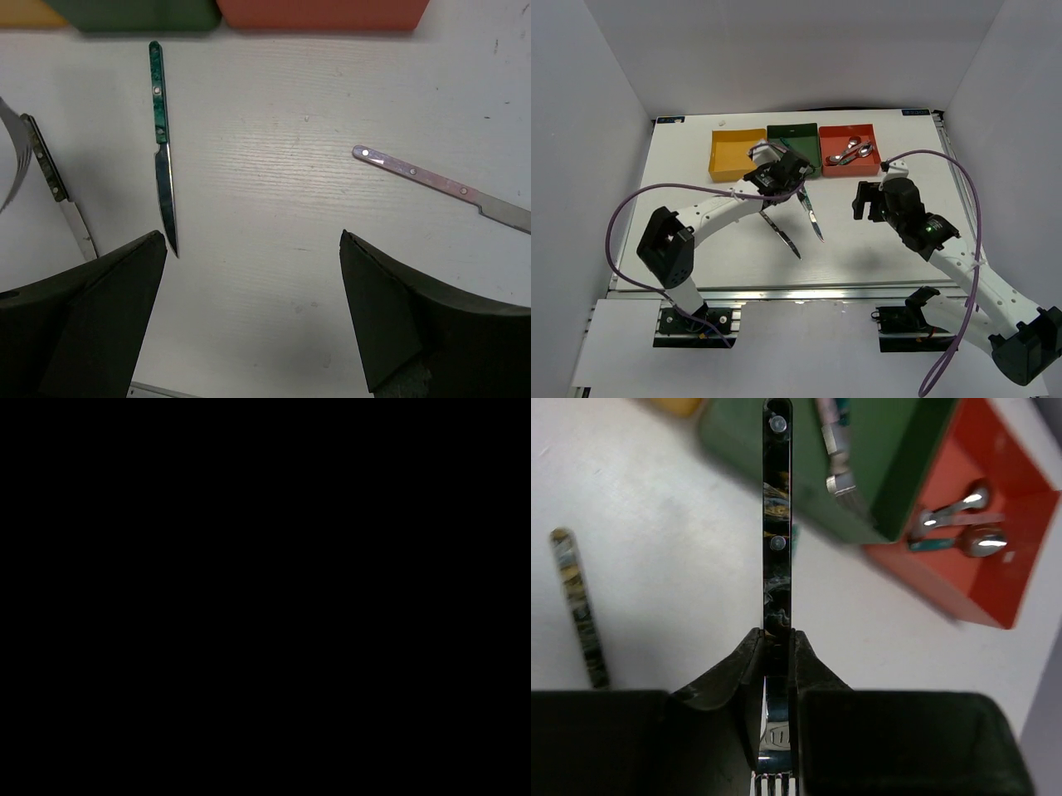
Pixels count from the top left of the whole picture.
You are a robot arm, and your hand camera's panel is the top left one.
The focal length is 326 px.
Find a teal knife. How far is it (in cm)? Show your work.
Pixel: (161, 165)
Edges: (153, 41), (169, 243)
Size in the image = √((169 - 153)² + (243 - 41)²) = 203 px
Actual size ≈ 22.0 cm
Depth = focal length · actual size / size in the image = 326 · 22.0 / 203 = 35.3 cm
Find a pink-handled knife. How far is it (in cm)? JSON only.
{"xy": [448, 186], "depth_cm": 29.2}
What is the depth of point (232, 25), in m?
0.34
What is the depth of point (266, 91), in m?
0.33
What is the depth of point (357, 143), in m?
0.31
